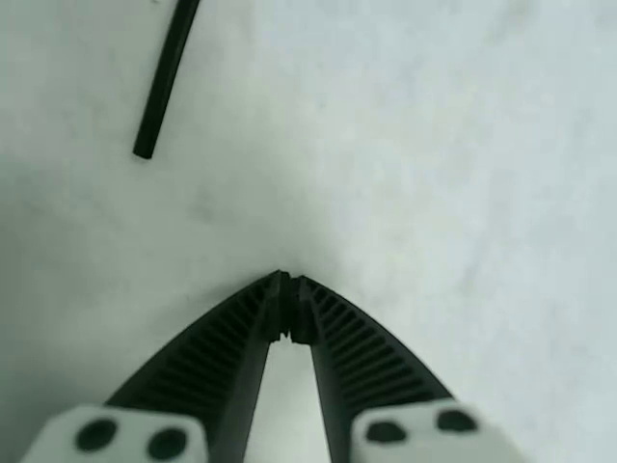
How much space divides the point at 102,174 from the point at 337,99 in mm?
69

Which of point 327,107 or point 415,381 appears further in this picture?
point 327,107

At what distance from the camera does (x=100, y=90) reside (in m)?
0.11

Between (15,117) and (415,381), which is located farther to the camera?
(15,117)

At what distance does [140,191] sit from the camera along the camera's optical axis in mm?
123

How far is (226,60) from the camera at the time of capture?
0.12 meters

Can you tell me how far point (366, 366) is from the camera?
9.1 cm

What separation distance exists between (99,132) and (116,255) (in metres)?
0.04

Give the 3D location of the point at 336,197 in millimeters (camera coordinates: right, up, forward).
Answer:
(6, 11, 133)

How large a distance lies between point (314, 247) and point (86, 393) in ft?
0.29

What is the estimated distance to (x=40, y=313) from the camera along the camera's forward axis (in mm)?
130

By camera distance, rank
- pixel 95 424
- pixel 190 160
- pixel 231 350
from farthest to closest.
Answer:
pixel 190 160 > pixel 231 350 > pixel 95 424

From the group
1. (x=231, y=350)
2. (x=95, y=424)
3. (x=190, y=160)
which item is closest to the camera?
(x=95, y=424)

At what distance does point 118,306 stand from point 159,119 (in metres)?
0.06

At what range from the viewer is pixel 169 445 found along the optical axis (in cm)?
6.9

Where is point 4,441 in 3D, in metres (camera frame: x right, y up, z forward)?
(-0.104, -0.069, 0.142)

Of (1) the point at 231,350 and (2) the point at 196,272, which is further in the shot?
(2) the point at 196,272

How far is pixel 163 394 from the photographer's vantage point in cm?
8.2

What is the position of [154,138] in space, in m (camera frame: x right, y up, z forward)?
(-0.044, 0.025, 0.118)

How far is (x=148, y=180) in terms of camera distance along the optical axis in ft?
0.40

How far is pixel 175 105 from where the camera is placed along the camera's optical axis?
0.12 meters

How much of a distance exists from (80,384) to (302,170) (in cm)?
9.8

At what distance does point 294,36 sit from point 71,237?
3.31 inches
